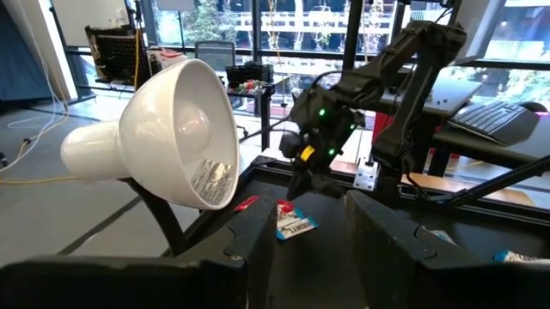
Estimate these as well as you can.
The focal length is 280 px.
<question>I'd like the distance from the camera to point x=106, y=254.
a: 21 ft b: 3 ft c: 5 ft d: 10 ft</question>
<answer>c: 5 ft</answer>
